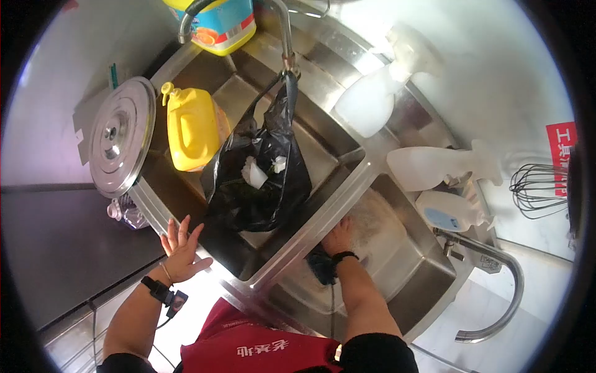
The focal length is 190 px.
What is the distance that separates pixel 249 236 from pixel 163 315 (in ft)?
1.298

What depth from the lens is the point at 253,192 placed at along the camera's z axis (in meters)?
0.584

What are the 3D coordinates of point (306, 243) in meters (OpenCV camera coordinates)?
(0.033, 0.111, 0.391)

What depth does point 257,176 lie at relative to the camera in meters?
0.548

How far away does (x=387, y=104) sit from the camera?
0.254m

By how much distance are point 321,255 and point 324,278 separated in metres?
0.096

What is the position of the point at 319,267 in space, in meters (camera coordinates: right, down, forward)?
(0.094, 0.255, 0.590)

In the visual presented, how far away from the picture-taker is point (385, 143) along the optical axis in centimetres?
38.6

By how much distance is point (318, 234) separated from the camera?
39.1 centimetres

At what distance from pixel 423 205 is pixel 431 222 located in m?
0.049

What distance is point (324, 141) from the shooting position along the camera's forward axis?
0.583 m

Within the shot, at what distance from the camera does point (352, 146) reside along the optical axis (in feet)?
1.872

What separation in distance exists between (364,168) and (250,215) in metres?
0.324

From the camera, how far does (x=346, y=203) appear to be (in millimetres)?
391

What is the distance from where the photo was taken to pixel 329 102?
1.249 feet

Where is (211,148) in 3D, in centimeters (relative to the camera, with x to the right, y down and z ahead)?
(-17.9, -9.2, 39.7)
